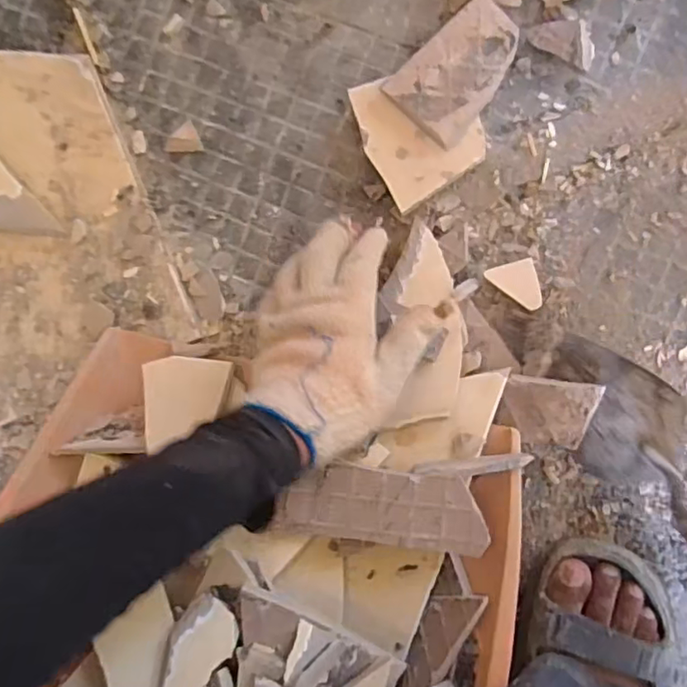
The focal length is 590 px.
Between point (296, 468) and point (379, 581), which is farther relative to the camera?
point (379, 581)

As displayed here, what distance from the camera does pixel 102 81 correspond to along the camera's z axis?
1.769 ft

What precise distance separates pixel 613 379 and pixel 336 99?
0.316 metres

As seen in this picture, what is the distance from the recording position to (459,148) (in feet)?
1.499

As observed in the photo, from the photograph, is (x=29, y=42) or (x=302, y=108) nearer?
(x=302, y=108)

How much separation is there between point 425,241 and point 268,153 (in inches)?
6.31

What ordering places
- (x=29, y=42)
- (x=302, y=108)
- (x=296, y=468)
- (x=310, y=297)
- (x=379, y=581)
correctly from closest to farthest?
(x=296, y=468) → (x=310, y=297) → (x=379, y=581) → (x=302, y=108) → (x=29, y=42)

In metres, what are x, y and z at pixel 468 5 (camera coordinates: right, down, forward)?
(0.098, -0.262, 0.452)

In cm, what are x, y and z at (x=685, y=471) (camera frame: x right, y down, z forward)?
(27.1, 10.2, 44.0)

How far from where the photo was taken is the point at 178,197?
0.530 meters

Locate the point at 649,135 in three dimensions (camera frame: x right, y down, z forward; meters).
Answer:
(0.237, -0.161, 0.437)

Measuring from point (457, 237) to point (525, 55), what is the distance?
15.1cm

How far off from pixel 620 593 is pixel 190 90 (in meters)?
0.540

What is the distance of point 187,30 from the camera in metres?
0.525

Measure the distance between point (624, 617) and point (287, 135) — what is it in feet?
1.537

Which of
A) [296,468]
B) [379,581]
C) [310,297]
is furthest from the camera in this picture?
[379,581]

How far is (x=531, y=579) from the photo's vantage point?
1.526 feet

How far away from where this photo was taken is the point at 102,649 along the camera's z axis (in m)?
0.377

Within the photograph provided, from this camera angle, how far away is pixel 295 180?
1.653ft

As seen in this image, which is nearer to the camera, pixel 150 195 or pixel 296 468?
pixel 296 468

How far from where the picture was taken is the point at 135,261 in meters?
0.533

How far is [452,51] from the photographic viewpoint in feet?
1.480

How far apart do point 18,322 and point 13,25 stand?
0.269 metres
